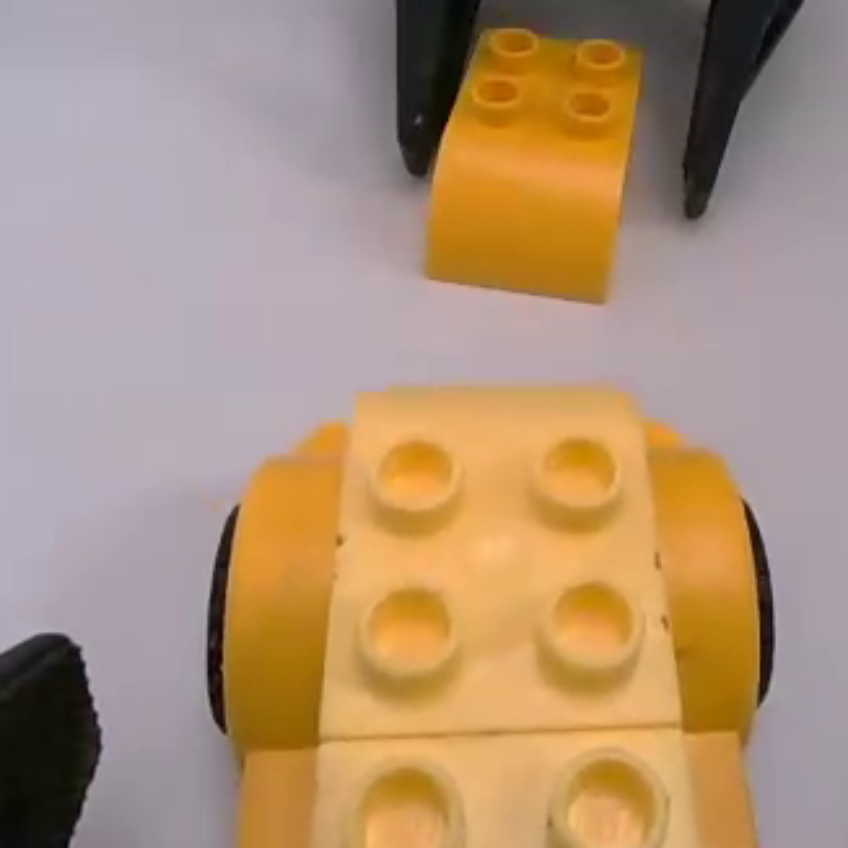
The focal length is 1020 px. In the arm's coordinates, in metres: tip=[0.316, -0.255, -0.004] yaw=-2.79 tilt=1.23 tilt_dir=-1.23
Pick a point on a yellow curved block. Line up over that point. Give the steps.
Yellow curved block: at (538, 138)
Going straight down, the gripper lands at: (579, 685)
Gap right in the picture ≈ -0.006 m
Gap up in the picture ≈ 0.101 m
Picture right, in the arm's axes = (cos(yaw), sin(yaw)) = (cos(-2.79), sin(-2.79)) = (-0.939, -0.344)
Picture up, in the arm's axes = (-sin(yaw), cos(yaw)) = (0.344, -0.939)
Move = gap right × picture right + gap up × picture up = -0.006 × (-0.939, -0.344) + 0.101 × (0.344, -0.939) = (0.040, -0.093) m
Goal = tip + move = (0.316, -0.255) + (0.040, -0.093) = (0.356, -0.348) m
Distance to move = √(0.040² + (-0.093)²) = 0.101 m
Lined up before moving (within 0.02 m)? 0.101 ≥ 0.02, so no
